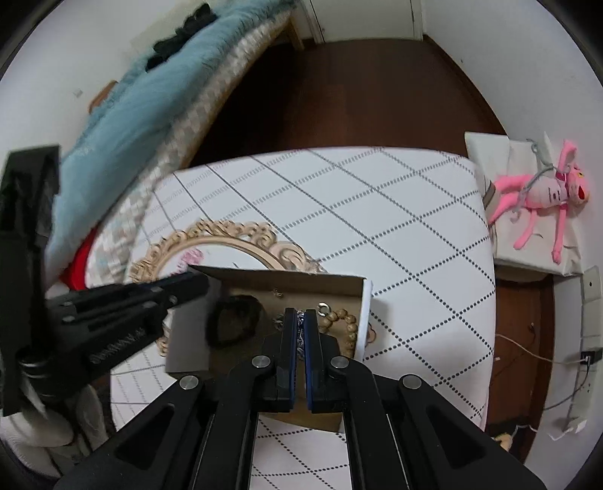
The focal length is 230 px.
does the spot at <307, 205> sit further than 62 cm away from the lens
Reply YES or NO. NO
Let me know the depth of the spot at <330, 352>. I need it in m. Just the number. 0.087
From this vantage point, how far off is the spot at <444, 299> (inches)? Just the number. 8.0
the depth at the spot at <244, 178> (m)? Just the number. 0.336
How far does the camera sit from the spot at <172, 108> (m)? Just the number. 0.431
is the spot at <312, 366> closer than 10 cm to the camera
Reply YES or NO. YES
